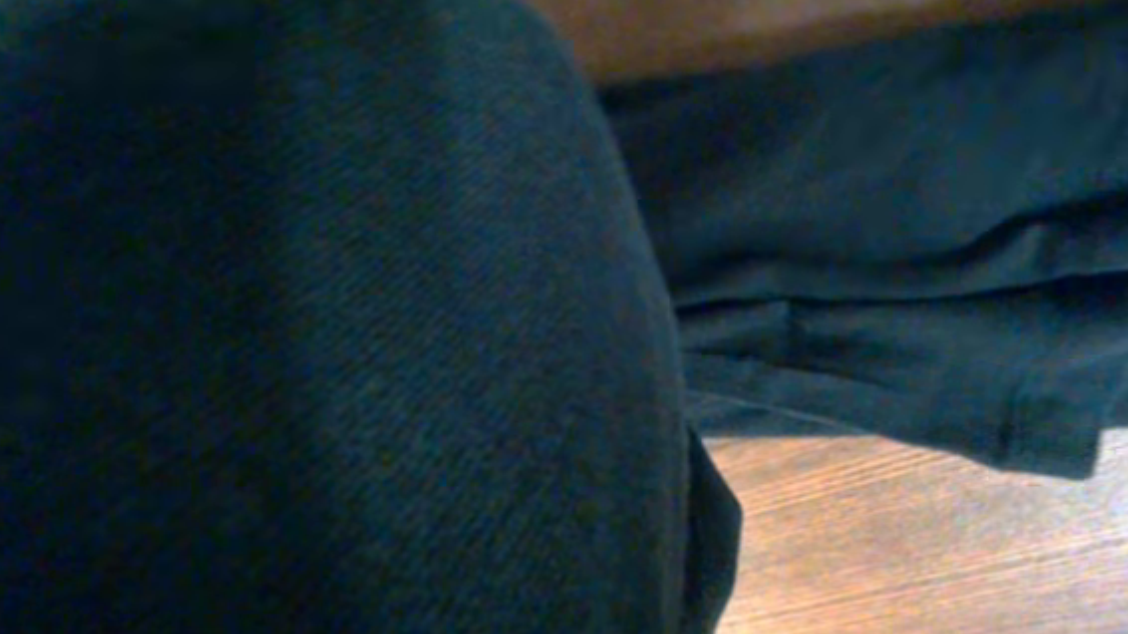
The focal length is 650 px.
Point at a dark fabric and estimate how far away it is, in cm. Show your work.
Location: (925, 196)
Opposite edges: (905, 39), (984, 462)
Size in pixels = √((984 − 905)² + (462 − 39)²) = 430 px
Physical size ≈ 11.6 cm
Depth = focal length × physical size ÷ size in pixels = 650 × 11.6 ÷ 430 = 17.5 cm
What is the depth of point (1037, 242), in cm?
15.8
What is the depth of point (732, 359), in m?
0.189
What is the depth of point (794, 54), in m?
0.165
